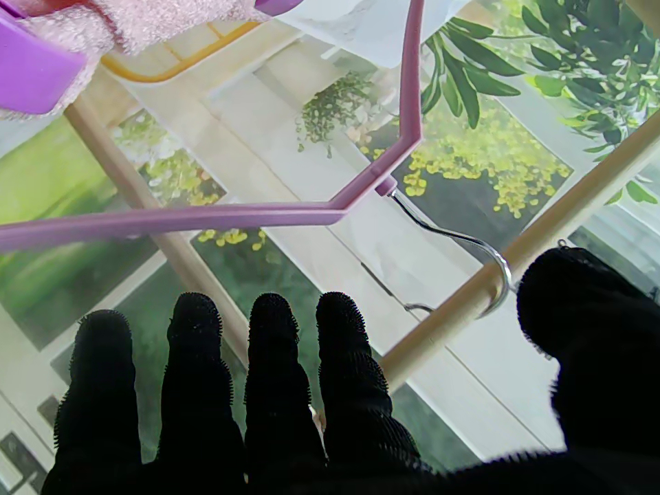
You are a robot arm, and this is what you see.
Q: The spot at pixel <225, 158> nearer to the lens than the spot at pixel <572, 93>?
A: Yes.
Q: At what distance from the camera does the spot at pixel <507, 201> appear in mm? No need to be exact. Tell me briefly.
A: Somewhere near 434 millimeters.
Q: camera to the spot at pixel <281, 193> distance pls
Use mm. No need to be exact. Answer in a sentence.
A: I'd estimate 374 millimeters.
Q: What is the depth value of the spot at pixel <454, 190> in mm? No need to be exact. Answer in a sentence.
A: It's about 430 millimeters away.
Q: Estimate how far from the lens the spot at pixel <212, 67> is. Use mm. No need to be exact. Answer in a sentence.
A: I'd estimate 377 millimeters.
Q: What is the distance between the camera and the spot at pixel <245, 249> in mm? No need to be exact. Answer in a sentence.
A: It's 367 millimeters away.
